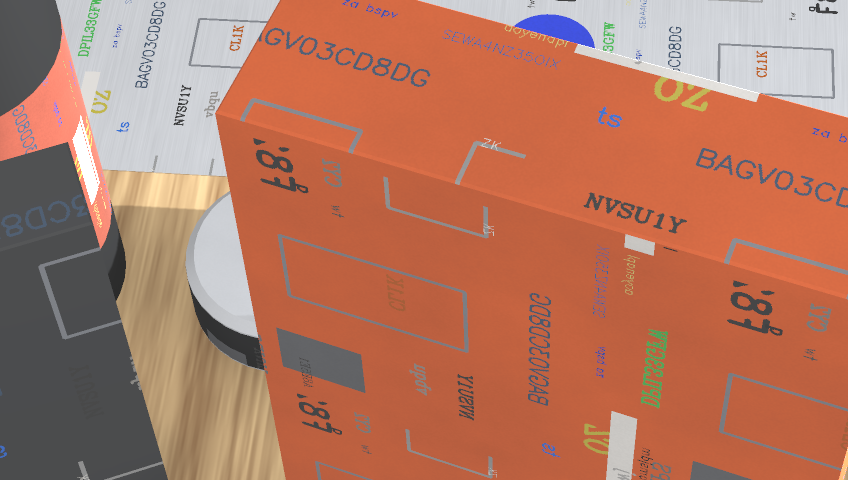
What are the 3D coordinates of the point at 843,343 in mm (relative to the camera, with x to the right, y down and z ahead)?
(114, 28, 545)

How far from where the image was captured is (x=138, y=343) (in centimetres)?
86.4

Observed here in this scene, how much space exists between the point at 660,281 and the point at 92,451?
0.980ft

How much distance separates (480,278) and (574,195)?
2.02 inches

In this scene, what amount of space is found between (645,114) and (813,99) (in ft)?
4.264

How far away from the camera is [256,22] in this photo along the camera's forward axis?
6.254ft

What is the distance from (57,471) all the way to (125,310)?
116 millimetres

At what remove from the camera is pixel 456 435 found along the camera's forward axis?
0.671 metres

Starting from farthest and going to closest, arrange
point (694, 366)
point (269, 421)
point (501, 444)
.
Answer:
1. point (269, 421)
2. point (501, 444)
3. point (694, 366)

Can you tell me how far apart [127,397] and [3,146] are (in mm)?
105

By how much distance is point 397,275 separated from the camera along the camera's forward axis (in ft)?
1.983

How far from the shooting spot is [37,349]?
2.322 feet

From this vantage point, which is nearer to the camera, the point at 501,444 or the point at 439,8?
the point at 439,8

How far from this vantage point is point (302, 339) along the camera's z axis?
2.162 ft

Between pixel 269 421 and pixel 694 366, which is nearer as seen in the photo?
pixel 694 366

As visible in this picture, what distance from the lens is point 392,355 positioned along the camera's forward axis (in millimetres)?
645

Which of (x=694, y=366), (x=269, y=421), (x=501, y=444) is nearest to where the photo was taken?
(x=694, y=366)

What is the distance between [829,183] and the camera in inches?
21.62

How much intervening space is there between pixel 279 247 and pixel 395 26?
80 mm

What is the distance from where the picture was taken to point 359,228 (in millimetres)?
592

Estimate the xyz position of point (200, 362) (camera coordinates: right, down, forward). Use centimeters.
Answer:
(-9.5, 5.2, 85.7)

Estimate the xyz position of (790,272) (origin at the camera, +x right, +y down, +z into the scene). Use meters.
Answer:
(0.097, 0.009, 0.533)

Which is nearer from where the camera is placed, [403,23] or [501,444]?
[403,23]
